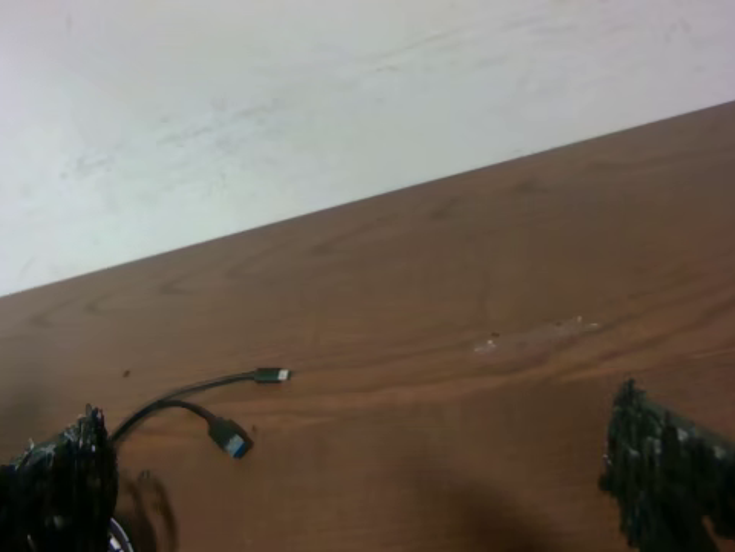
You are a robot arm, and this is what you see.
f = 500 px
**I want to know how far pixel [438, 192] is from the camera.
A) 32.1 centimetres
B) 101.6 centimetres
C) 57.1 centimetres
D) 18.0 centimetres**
C)

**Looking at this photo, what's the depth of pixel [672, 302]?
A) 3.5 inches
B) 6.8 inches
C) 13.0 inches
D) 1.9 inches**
C)

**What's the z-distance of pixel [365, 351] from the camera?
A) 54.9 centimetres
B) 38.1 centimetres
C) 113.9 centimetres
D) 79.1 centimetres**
B)

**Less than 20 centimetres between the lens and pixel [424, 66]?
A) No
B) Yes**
A)

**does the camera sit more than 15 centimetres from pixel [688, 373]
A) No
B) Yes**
B)

